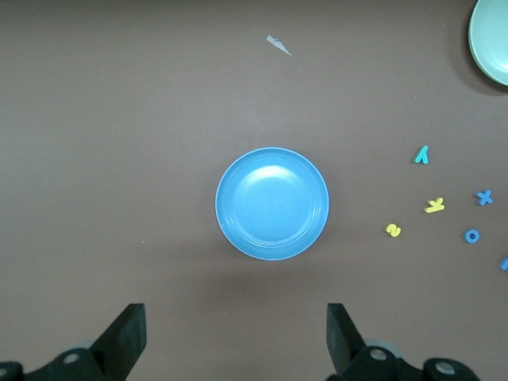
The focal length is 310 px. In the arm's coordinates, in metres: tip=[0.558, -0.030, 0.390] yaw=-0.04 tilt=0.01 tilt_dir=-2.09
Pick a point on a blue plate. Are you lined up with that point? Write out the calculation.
Blue plate: at (271, 203)
Spot straight below the gripper: (252, 207)
Gap right in the picture ~ 0.036 m
Gap up in the picture ~ 0.006 m
Picture right, in the arm's axes = (cos(yaw), sin(yaw)) = (cos(-0.04), sin(-0.04)) = (0.999, -0.040)
Picture up, in the arm's axes = (-sin(yaw), cos(yaw)) = (0.040, 0.999)
Move = gap right * picture right + gap up * picture up = 0.036 * (0.999, -0.040) + 0.006 * (0.040, 0.999) = (0.036, 0.005) m
Goal = tip + move = (0.558, -0.030) + (0.036, 0.005) = (0.594, -0.025) m
Distance to move = sqrt(0.036**2 + 0.005**2) = 0.036 m
Lined up (within 0.02 m)? 0.036 >= 0.02, so no
